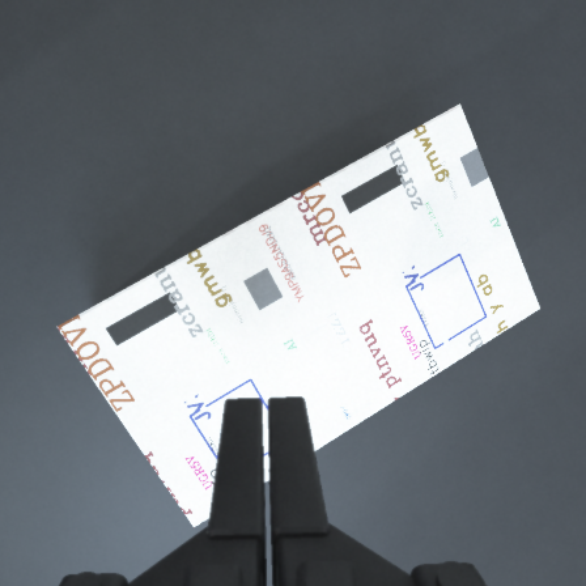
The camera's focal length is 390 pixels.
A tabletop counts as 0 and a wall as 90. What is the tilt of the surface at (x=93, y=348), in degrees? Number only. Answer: 0
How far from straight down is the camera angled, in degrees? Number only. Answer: 15
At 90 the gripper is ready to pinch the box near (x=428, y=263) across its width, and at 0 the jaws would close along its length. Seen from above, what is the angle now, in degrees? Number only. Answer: 27
